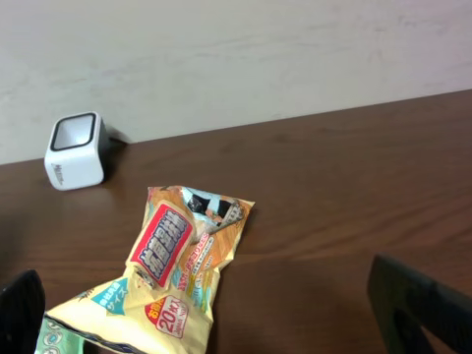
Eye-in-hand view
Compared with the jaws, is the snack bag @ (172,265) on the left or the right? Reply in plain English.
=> Relative to the end effector, the snack bag @ (172,265) falls on the left.
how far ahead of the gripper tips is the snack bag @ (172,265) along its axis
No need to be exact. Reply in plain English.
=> Measured along the approach axis, the fingertips are short of the snack bag @ (172,265) by 0.16 m.
